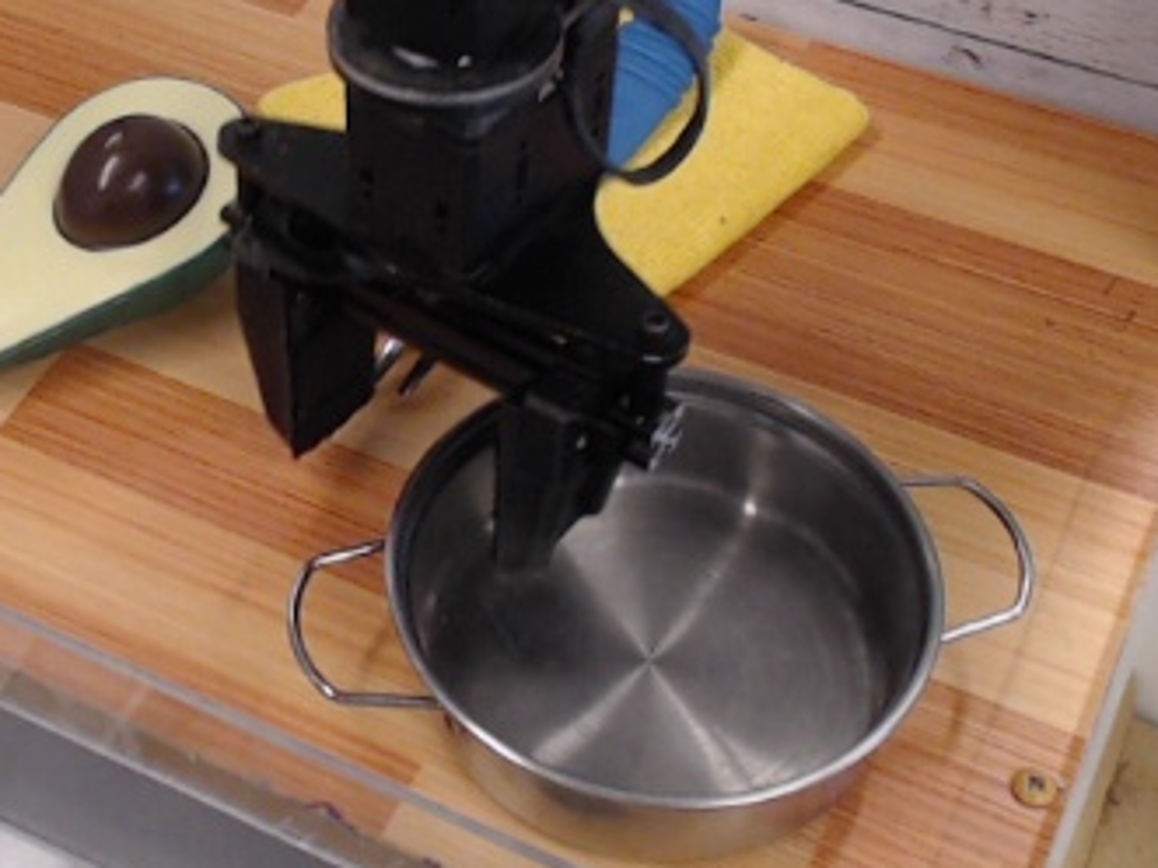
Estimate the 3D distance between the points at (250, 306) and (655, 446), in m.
0.086
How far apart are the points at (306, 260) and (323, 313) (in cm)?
1.6
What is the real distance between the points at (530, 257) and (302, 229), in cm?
5.1
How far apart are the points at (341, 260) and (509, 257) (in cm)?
4.1
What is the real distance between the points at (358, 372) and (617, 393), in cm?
8.2
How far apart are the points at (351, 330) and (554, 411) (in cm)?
7.0
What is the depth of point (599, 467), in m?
0.376
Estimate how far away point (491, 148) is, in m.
0.354
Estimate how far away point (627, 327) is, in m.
0.362
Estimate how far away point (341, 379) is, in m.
0.434
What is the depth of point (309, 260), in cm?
40.5
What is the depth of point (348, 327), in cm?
42.7
